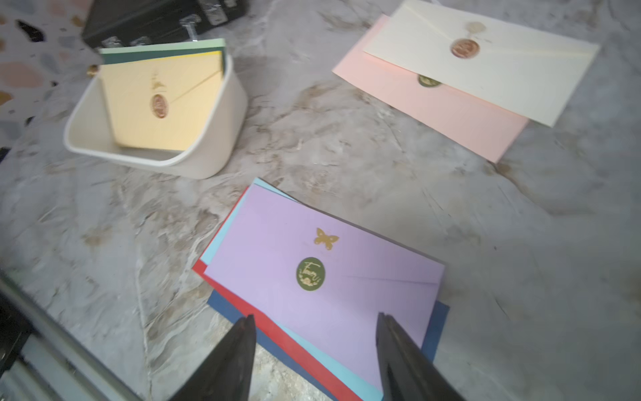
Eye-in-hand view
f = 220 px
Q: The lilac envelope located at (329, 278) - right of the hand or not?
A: Yes.
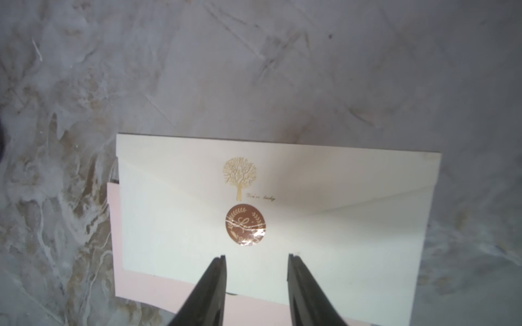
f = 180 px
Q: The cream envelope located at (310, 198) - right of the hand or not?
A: Yes.
